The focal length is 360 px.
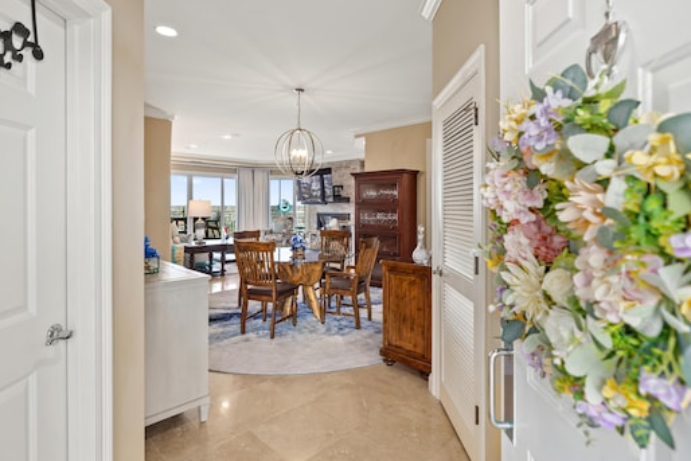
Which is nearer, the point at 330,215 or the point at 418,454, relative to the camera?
the point at 418,454

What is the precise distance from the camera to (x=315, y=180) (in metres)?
8.53

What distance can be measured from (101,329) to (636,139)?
5.32 feet

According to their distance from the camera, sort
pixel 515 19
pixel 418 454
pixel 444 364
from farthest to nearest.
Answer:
pixel 444 364 > pixel 418 454 > pixel 515 19

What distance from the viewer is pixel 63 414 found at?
1316mm

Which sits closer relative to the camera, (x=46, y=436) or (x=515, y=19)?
(x=515, y=19)

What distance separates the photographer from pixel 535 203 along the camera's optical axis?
0.64 meters

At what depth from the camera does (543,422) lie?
2.50 feet

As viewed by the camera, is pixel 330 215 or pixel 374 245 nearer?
pixel 374 245

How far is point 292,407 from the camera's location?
2494mm

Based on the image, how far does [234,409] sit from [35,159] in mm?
1978

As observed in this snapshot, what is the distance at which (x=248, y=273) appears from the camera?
3.95 meters

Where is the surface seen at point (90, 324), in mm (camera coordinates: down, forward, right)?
(340, 1323, -924)

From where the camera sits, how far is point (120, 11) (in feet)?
4.70

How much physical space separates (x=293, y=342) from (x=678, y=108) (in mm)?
3624

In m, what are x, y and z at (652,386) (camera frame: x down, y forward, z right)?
(0.18, 0.42, 0.35)

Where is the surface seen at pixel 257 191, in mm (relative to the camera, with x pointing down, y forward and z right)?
(-998, 9202, -2246)

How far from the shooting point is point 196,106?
4.58 meters

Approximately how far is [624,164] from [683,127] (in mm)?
65

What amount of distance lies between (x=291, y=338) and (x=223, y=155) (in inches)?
225

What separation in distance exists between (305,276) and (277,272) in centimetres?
32

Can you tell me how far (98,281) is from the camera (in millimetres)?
1332

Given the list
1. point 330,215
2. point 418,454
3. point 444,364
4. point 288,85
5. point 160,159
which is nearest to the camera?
point 418,454
